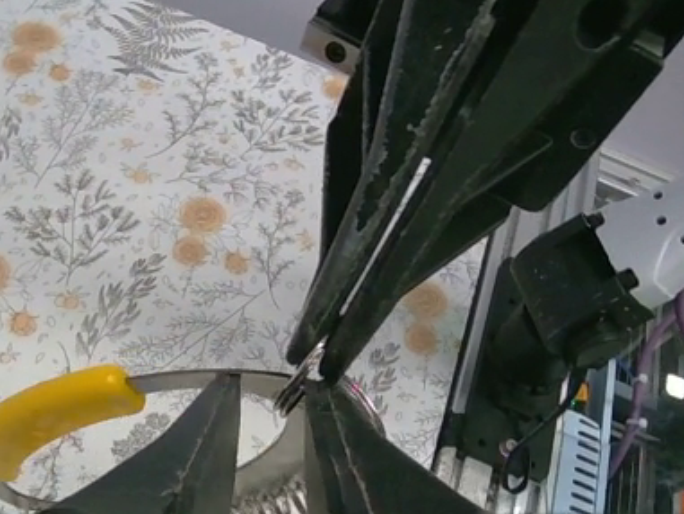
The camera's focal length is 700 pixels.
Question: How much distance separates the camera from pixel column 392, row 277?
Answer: 13.2 cm

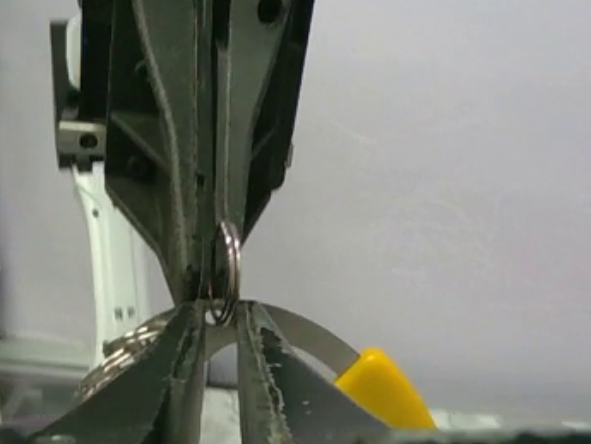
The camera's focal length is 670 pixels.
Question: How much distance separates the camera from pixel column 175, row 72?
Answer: 16.8 cm

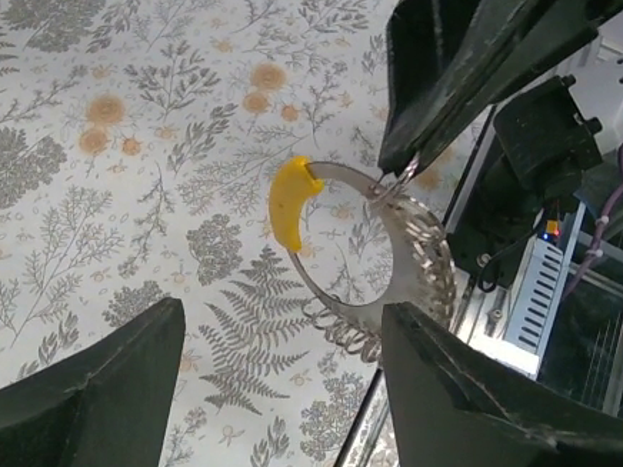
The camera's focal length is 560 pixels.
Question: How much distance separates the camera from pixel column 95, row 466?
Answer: 8.4 cm

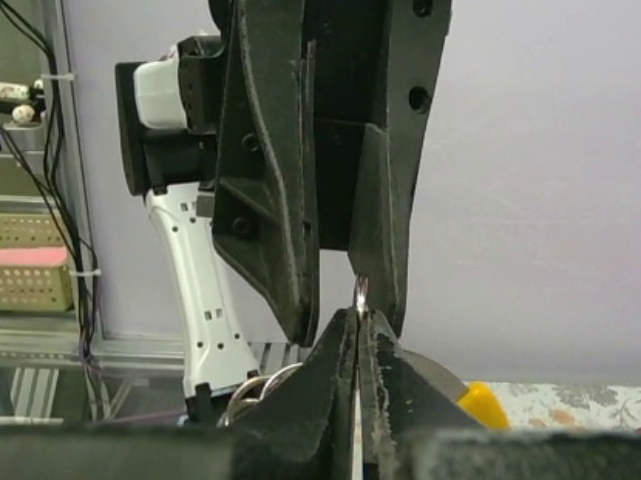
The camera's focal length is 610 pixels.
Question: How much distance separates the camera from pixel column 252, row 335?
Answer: 89.6 cm

